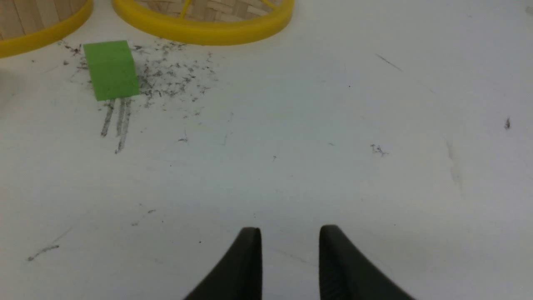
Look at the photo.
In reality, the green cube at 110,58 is 1.1 inches wide.
